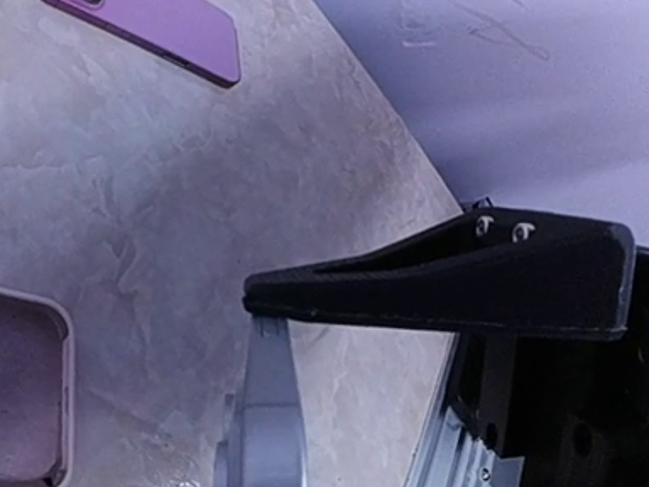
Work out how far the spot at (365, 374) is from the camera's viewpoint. Close to 36.5 cm.
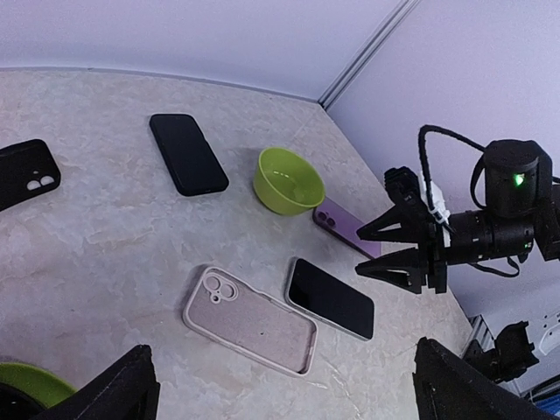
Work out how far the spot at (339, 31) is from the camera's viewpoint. Close to 66.2 cm.
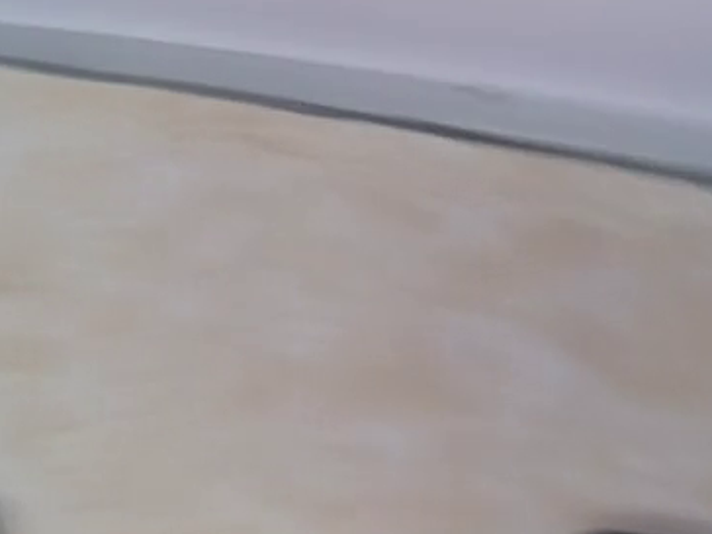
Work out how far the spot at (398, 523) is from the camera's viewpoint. Close to 26.5 cm.
